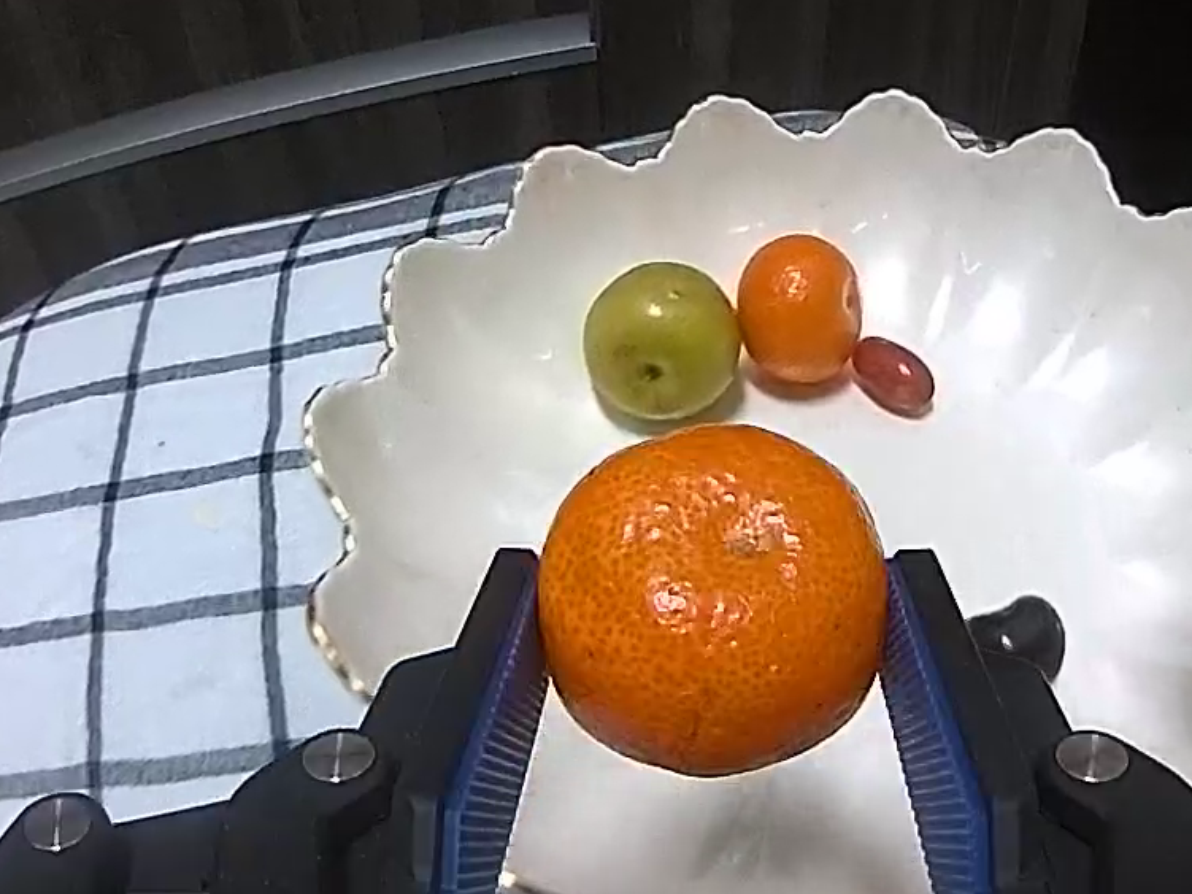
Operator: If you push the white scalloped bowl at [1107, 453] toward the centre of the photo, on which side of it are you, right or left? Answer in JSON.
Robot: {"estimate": "right"}
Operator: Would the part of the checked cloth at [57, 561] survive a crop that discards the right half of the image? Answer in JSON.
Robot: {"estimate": "yes"}
